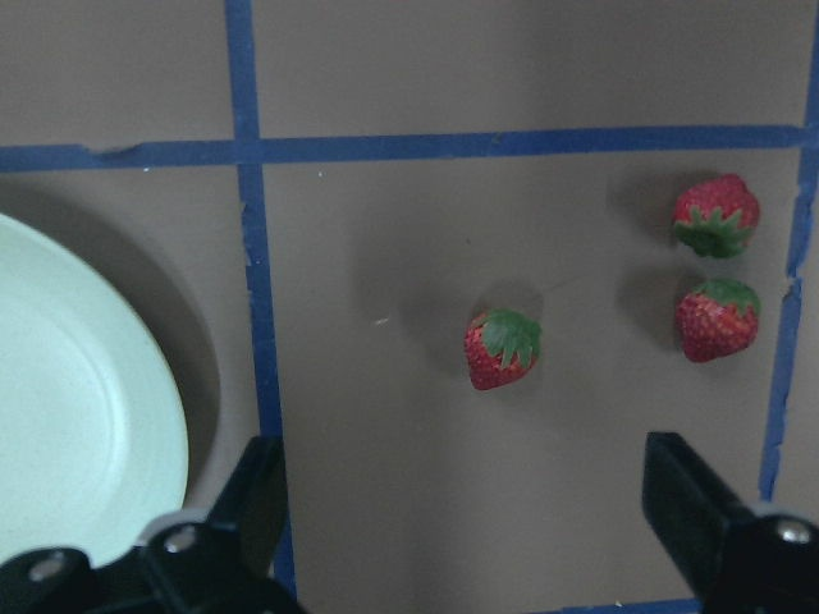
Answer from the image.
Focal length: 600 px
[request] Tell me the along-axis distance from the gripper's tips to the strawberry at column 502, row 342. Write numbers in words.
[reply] Eight centimetres.
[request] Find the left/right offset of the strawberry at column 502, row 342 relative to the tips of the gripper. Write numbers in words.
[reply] Right by two centimetres.
